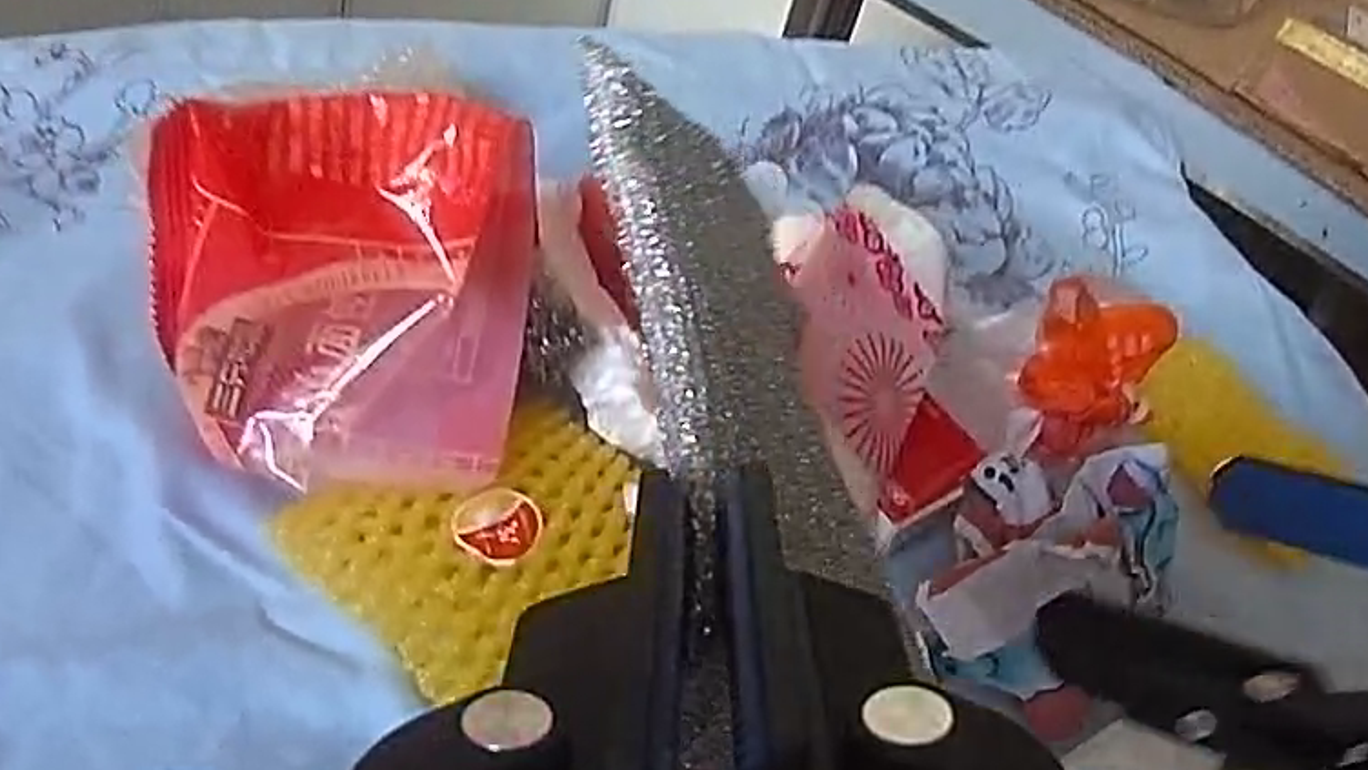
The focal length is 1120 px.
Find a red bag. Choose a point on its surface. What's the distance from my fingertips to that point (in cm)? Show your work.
Where the fingertips would meet: at (703, 515), depth ≈ 13.1 cm
Red bag: at (335, 299), depth ≈ 21.1 cm
Ahead = object depth - fingertip depth = 21.1 - 13.1 = 8.0 cm
Right of the fingertips ≈ -7.2 cm
Down from the fingertips ≈ -2.0 cm
Distance = √(ahead² + right² + down²) = √(8.0² + (-7.2)² + (-2.0)²) = 10.9 cm
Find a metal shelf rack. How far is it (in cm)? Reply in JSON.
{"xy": [1365, 115], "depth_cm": 50.3}
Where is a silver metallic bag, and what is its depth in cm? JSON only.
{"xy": [717, 299], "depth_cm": 15.4}
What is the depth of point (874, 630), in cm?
9.3
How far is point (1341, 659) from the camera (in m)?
0.27
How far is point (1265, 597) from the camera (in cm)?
28.3
